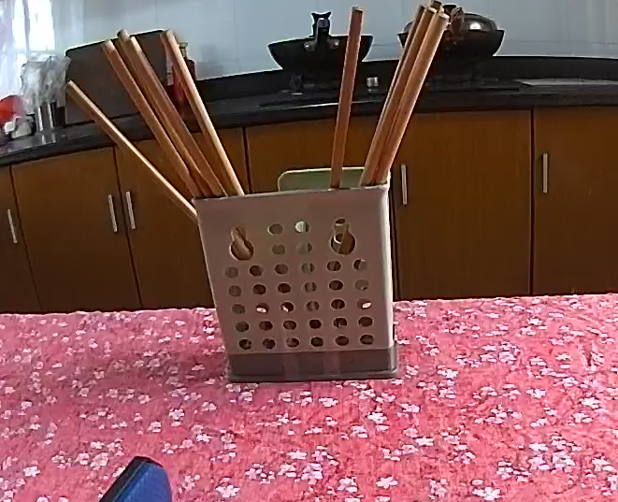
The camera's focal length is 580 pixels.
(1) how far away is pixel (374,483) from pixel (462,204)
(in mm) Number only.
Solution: 1266
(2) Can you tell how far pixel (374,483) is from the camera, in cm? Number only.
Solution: 29.9
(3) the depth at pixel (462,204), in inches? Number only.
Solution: 58.4
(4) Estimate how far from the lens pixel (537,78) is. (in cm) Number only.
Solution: 186.8
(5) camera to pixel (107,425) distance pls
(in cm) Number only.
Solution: 38.6
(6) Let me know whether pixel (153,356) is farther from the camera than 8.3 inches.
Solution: Yes
